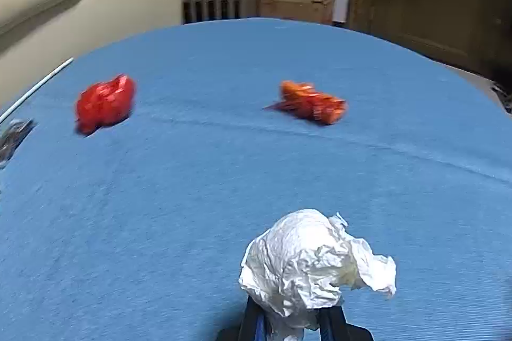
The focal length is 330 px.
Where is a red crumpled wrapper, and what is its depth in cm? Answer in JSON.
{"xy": [105, 104], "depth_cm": 29.7}
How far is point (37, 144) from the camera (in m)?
0.306
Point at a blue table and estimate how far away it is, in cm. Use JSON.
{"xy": [237, 183], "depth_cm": 26.4}
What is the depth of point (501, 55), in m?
1.939
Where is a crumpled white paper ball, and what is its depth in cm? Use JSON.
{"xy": [314, 273], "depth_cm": 9.4}
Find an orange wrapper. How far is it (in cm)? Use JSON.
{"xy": [311, 104], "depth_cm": 31.8}
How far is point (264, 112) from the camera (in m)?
0.339
